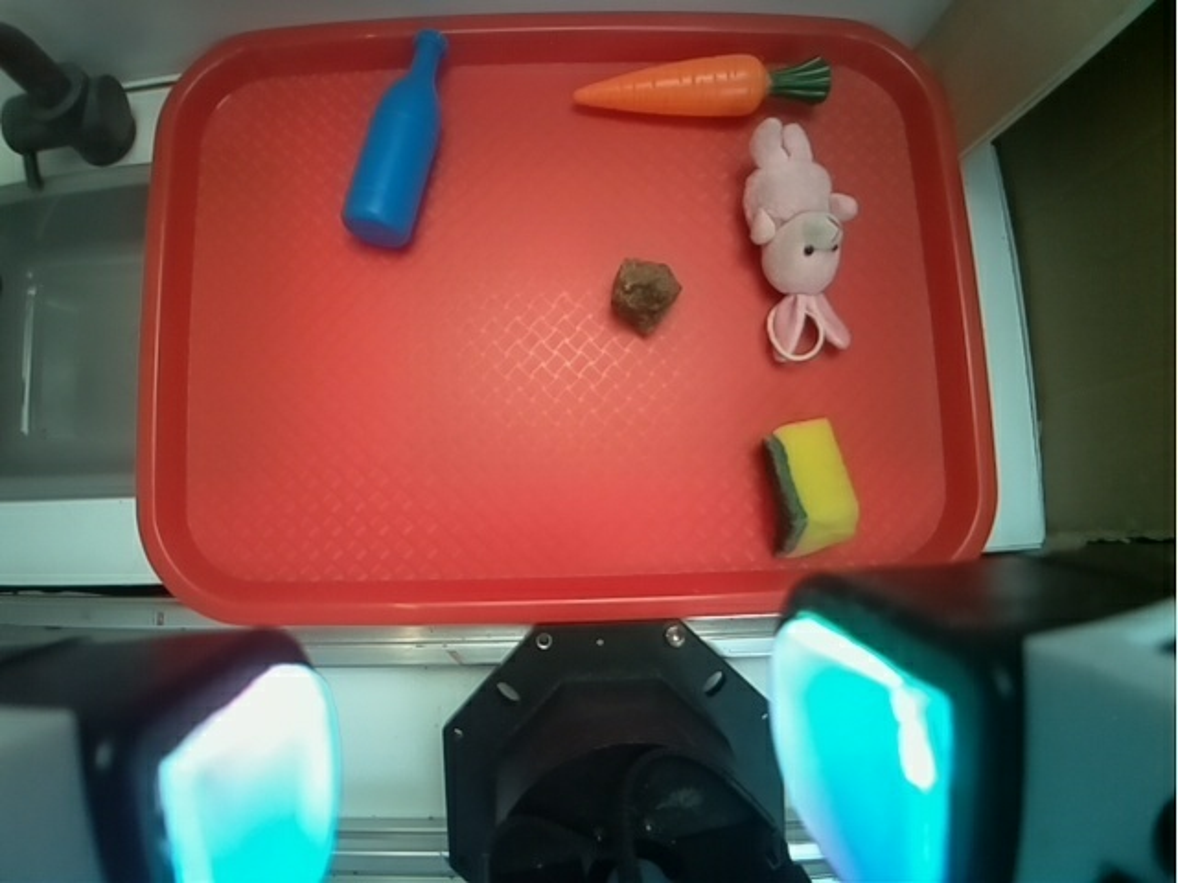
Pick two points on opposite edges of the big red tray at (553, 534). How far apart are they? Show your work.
Actual size ~ 41.1 cm
Edges: (141, 325), (979, 313)
Apparent size = sqrt((979 - 141)**2 + (325 - 313)**2) = 838 px
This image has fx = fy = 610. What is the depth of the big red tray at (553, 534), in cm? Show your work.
Distance = focal length * actual size / apparent size = 610 * 41.1 / 838 = 29.9 cm
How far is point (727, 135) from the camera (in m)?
0.309
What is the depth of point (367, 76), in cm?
30.7
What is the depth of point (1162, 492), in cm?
23.4
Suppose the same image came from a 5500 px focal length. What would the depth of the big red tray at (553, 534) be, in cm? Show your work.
Distance = focal length * actual size / apparent size = 5500 * 41.1 / 838 = 269.7 cm
